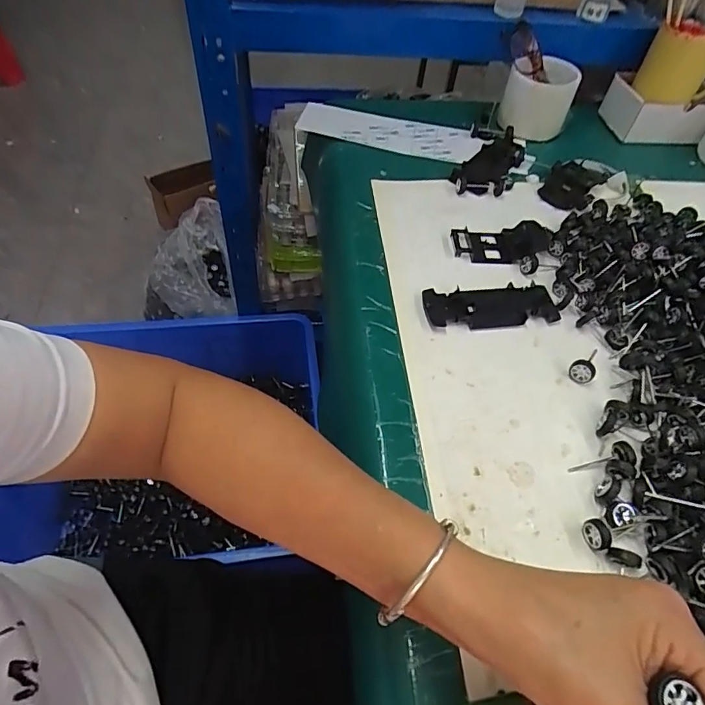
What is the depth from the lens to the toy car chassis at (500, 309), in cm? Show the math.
Opposite edges: (424, 312), (555, 304)
Real size across the view ≈ 12.2 cm
Size in pixels = √((555 - 424)² + (312 - 304)²) = 131 px
Focal length ≈ 480 px
Depth = focal length · real size / size in pixels = 480 · 12.2 / 131 = 44.7 cm
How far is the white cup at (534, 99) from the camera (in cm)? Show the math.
Opposite edges: (550, 55), (525, 140)
Real size across the view ≈ 11.3 cm
Size in pixels = √((550 - 525)² + (140 - 55)²) = 89 px
Depth = focal length · real size / size in pixels = 480 · 11.3 / 89 = 60.9 cm
